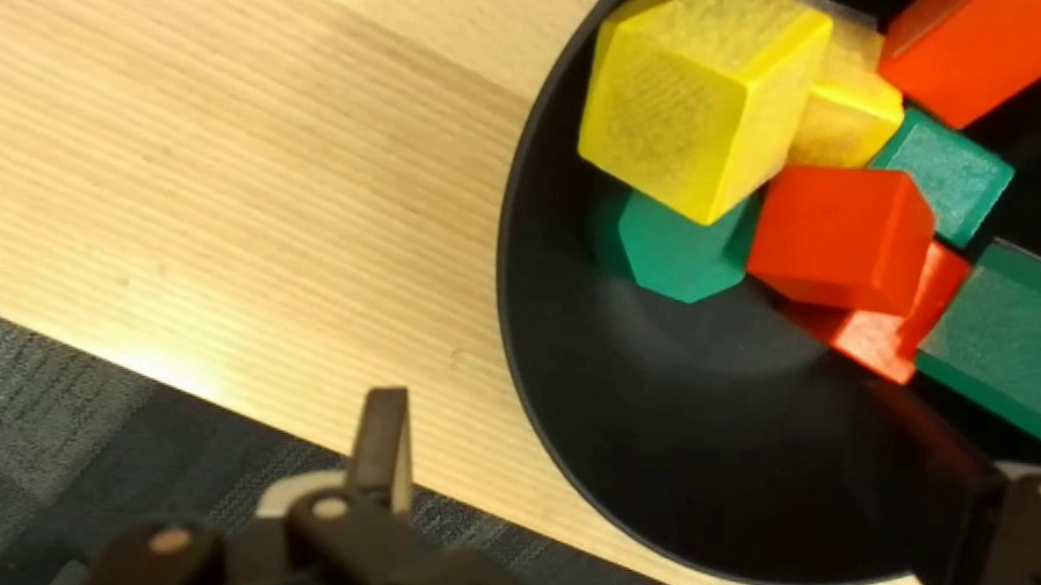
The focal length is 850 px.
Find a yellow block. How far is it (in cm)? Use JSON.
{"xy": [709, 52], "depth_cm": 17.2}
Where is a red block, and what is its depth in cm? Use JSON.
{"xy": [843, 238], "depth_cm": 20.0}
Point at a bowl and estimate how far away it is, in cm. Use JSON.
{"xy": [693, 406], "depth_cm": 25.9}
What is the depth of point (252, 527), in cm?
12.0
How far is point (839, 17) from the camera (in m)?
0.211
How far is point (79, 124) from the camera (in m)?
0.254
